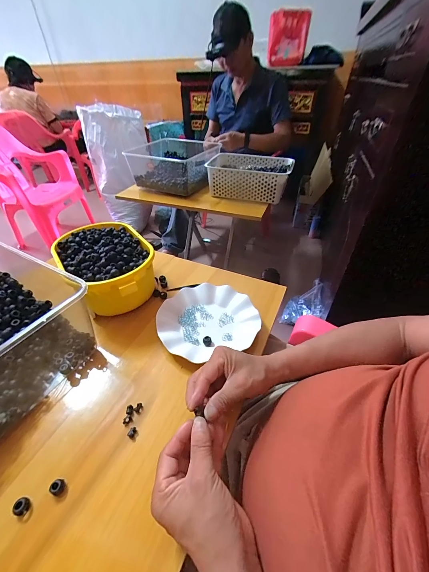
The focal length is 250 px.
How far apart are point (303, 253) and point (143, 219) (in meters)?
1.130

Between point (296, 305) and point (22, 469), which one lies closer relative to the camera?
point (22, 469)

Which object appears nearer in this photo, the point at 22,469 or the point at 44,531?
the point at 44,531

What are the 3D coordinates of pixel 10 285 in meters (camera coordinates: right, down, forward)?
(-0.385, -0.001, 0.467)

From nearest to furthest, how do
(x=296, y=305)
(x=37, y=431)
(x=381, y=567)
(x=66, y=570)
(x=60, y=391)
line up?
1. (x=381, y=567)
2. (x=66, y=570)
3. (x=37, y=431)
4. (x=60, y=391)
5. (x=296, y=305)

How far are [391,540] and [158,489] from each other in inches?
7.67

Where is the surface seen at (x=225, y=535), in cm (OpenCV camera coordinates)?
(0.9, 20.9, 20.7)

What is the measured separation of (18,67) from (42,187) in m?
1.080

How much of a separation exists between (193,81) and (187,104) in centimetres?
20.4

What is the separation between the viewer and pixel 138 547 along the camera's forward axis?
0.852ft

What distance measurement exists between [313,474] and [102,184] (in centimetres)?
183.6

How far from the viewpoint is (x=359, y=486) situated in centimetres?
20.3

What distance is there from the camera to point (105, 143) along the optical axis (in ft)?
4.708

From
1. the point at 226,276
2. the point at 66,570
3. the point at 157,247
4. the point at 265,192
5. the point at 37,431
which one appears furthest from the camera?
the point at 157,247

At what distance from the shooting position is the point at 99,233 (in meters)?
0.548

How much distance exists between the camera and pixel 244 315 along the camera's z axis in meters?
0.473

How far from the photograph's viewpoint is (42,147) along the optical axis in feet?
6.914

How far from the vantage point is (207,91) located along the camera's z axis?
4.930ft

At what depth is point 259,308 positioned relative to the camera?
22.96 inches

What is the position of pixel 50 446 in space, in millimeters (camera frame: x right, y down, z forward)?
(-219, 215, 331)

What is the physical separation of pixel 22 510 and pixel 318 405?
0.350m

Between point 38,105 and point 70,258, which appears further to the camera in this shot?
point 38,105

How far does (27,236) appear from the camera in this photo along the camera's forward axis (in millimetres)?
1641
